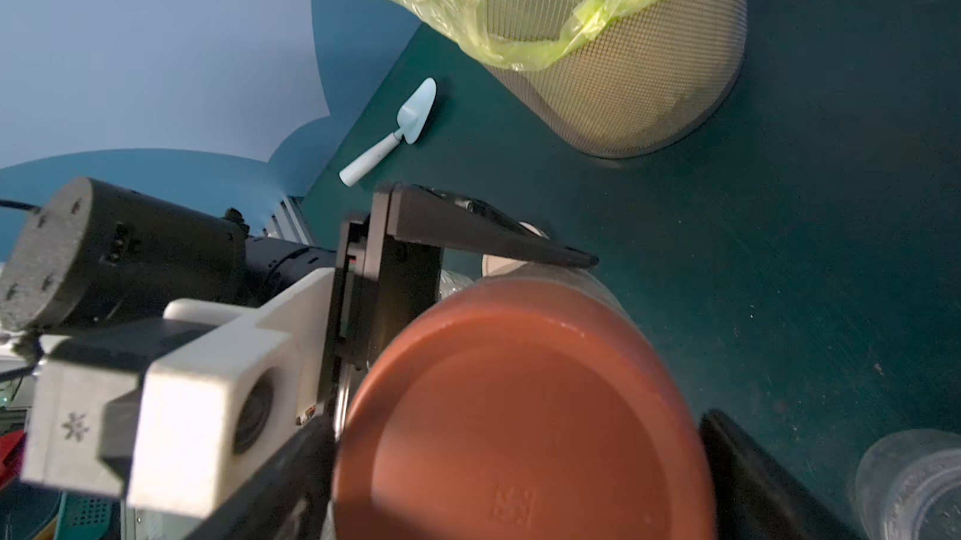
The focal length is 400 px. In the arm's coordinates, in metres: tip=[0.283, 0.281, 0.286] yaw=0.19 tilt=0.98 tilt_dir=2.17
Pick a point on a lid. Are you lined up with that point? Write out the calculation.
Lid: at (519, 452)
Spot straight below the gripper: (506, 442)
Offset right in the picture ≈ 0.011 m
Offset up in the picture ≈ 0.000 m
Picture right, in the arm's axes = (cos(yaw), sin(yaw)) = (cos(0.19), sin(0.19)) = (0.982, 0.189)
Picture up, in the arm's axes = (-sin(yaw), cos(yaw)) = (-0.189, 0.982)
Move = offset right × picture right + offset up × picture up = 0.011 × (0.982, 0.189) + 0.000 × (-0.189, 0.982) = (0.011, 0.002) m
Goal = tip + move = (0.283, 0.281) + (0.011, 0.002) = (0.294, 0.283) m
Distance to move = √(0.011² + 0.002²) = 0.011 m
Lined up (within 0.02 m)? 0.011 < 0.02, so yes
